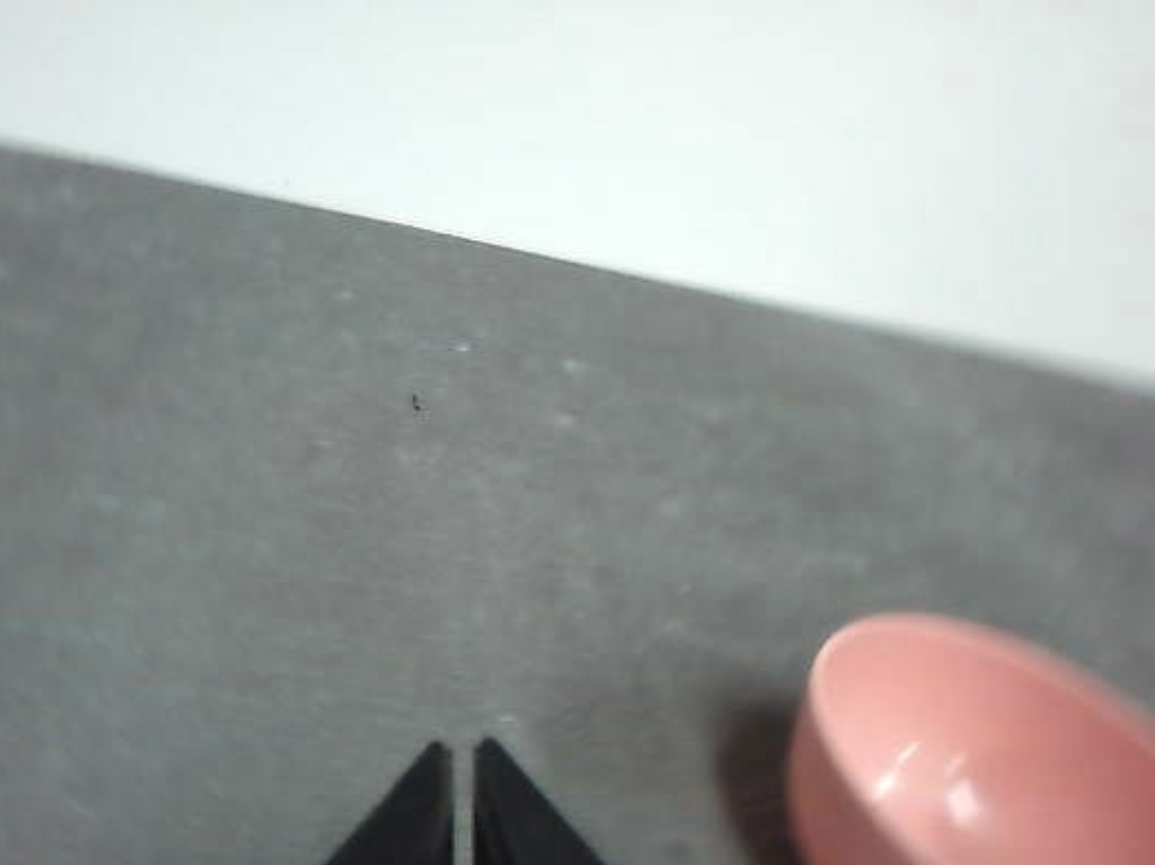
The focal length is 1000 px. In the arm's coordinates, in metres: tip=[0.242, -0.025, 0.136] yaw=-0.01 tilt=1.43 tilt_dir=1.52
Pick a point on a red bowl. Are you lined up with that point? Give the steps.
Red bowl: pixel (979, 817)
Spot straight below the gripper: below the picture
Gap right in the picture ≈ 0.186 m
Gap up in the picture ≈ 0.133 m
Picture right, in the arm's axes = (cos(yaw), sin(yaw)) = (cos(-0.01), sin(-0.01)) = (1.000, -0.010)
Picture up, in the arm's axes = (-sin(yaw), cos(yaw)) = (0.010, 1.000)
Move = gap right × picture right + gap up × picture up = 0.186 × (1.000, -0.010) + 0.133 × (0.010, 1.000) = (0.187, 0.131) m
New position = tip + move = (0.242, -0.025) + (0.187, 0.131) = (0.429, 0.106) m
Distance to move = √(0.187² + 0.131²) = 0.228 m
Lined up (within 0.02 m)? 0.228 ≥ 0.02, so no
